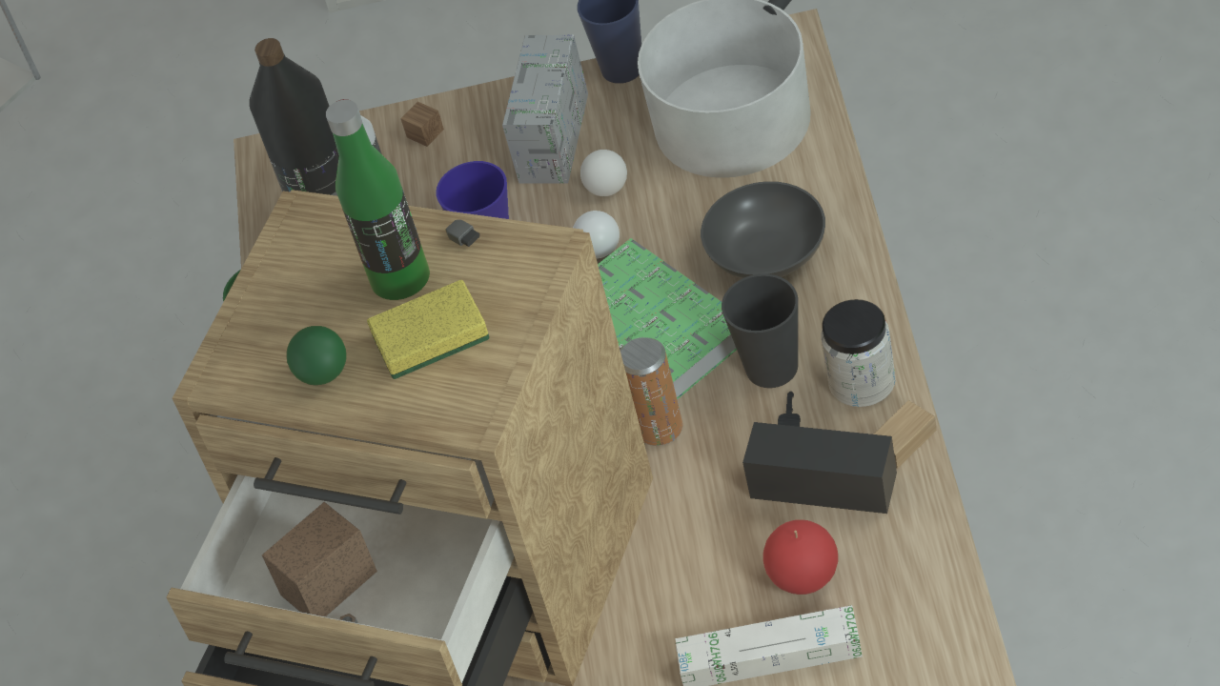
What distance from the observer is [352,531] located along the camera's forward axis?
2433 millimetres

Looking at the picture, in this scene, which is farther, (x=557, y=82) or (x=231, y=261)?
(x=231, y=261)

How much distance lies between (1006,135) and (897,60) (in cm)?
25.6

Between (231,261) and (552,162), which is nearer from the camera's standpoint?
(552,162)

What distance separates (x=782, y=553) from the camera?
2.597 m

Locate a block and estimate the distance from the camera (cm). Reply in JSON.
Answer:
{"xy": [908, 430], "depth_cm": 272.2}

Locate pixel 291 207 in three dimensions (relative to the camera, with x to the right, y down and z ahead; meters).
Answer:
(-0.325, -0.138, 2.561)

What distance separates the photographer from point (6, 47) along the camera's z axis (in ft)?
14.934

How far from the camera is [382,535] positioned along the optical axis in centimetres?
251.4

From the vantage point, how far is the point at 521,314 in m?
2.414

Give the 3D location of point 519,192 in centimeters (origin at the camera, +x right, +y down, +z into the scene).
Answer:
(-11.1, -18.4, 308.9)

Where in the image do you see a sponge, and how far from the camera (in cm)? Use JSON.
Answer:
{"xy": [428, 329], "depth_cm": 238.8}

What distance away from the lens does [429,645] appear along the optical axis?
7.633 feet

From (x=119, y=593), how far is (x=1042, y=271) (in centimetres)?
146.0

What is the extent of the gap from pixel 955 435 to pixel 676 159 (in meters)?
0.793

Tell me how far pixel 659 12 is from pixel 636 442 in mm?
1754

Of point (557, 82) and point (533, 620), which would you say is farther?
point (557, 82)

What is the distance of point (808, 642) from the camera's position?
2.561 meters

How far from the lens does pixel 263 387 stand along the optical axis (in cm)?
241.0
